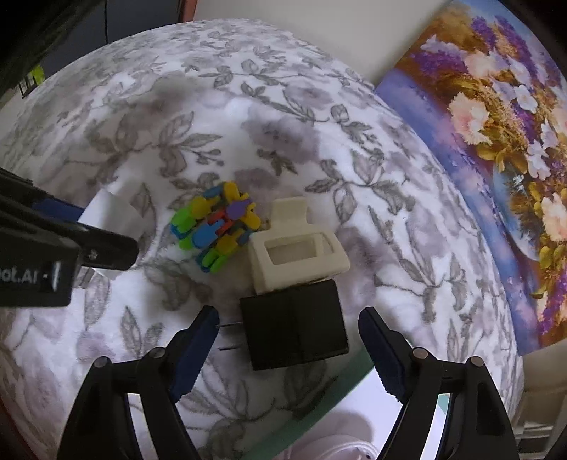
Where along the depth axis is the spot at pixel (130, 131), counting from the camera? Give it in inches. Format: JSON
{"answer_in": 5.4}
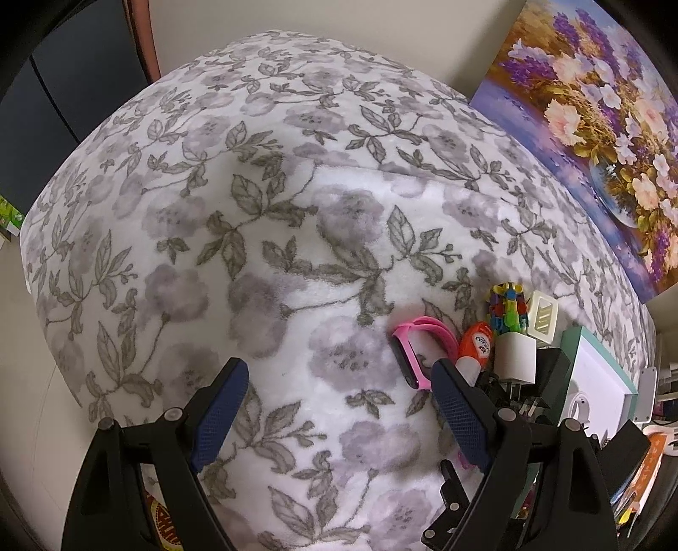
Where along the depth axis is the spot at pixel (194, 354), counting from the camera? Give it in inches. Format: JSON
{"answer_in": 6.9}
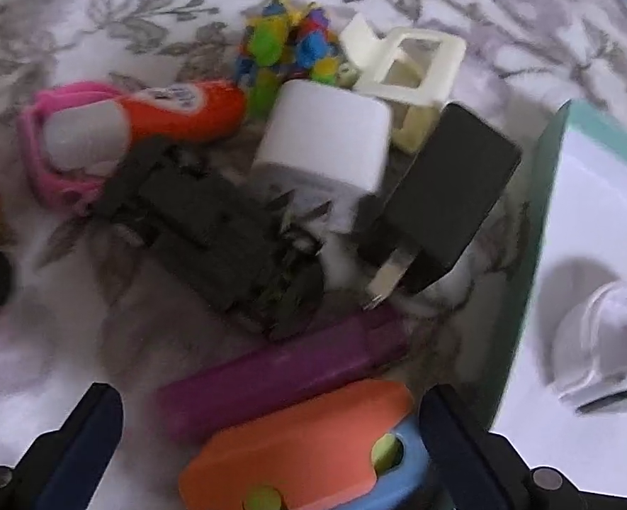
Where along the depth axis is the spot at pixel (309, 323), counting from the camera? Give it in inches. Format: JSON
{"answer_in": 5.3}
